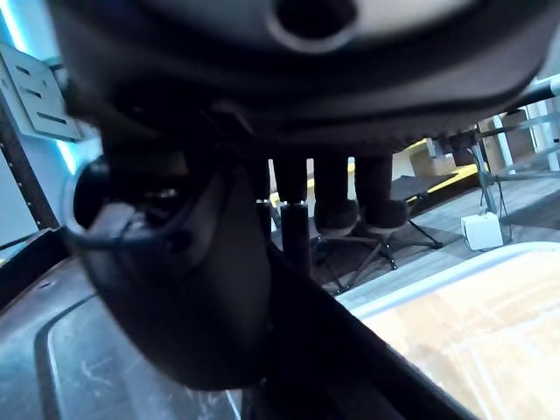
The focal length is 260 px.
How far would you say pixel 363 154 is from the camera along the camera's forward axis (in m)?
0.072

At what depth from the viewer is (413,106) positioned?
0.055 metres

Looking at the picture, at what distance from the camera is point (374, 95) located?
0.051 metres

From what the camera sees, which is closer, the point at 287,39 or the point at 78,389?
the point at 287,39

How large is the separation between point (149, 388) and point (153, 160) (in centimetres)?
18.8

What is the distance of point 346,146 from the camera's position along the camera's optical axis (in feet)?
0.216

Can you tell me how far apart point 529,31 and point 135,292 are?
8.5 centimetres

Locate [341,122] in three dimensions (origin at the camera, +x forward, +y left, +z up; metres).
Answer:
(0.056, -0.012, 0.020)

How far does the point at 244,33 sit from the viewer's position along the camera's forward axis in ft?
0.136

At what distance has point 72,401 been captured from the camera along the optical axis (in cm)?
17.2

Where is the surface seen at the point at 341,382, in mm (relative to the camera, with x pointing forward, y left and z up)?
(61, -13, -39)

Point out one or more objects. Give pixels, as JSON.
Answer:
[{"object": "housing", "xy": [97, 359]}]

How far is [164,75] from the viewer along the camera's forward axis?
4.5 cm

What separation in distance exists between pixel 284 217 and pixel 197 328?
0.267 ft

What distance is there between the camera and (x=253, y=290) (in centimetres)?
6.3

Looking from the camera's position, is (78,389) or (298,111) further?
(78,389)

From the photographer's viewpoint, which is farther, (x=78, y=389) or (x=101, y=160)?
(x=78, y=389)

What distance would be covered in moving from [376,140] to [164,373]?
2.94 inches
